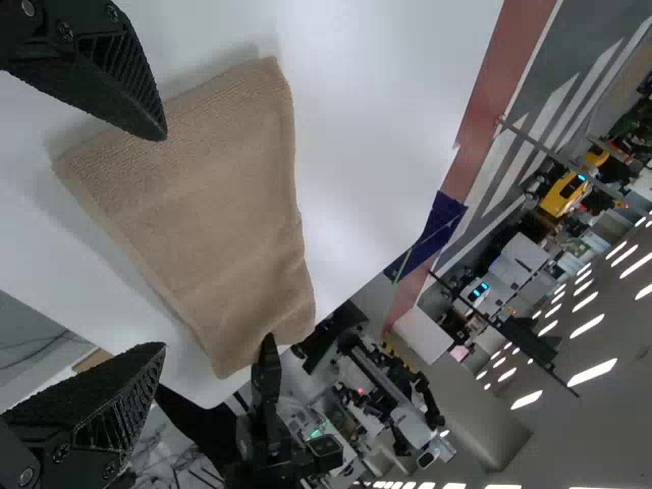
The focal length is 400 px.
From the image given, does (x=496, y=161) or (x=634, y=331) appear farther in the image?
(x=634, y=331)

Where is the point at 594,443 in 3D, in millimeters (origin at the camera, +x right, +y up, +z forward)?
(2987, -2257, 4395)

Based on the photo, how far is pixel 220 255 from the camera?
1.321 feet

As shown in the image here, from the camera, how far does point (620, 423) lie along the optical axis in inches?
169.88

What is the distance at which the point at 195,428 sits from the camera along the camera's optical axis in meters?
1.623

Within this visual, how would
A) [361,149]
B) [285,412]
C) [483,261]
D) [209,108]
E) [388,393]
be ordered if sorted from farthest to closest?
[483,261] → [285,412] → [388,393] → [361,149] → [209,108]

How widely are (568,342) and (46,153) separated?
853.1 centimetres

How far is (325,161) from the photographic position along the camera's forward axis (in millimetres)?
458

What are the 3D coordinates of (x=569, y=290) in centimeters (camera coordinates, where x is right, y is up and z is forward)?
(563.0, -115.6, 913.4)

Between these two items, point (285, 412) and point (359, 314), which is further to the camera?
point (285, 412)

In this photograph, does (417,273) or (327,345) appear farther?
(417,273)

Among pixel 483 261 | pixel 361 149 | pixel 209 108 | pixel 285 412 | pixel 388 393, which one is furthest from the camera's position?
pixel 483 261

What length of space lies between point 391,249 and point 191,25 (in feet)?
2.221

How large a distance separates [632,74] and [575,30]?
3722mm

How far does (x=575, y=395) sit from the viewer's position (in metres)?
5.198

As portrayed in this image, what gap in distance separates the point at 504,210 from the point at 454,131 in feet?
21.339

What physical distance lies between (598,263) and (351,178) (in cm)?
1053.3

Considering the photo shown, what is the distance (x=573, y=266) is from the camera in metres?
9.276

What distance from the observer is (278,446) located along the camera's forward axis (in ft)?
1.711

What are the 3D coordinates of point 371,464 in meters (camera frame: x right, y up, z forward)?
(0.792, -3.855, 6.849)

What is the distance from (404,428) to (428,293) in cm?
425.6

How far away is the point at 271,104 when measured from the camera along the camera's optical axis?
1.038 ft

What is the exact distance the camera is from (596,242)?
9144 mm
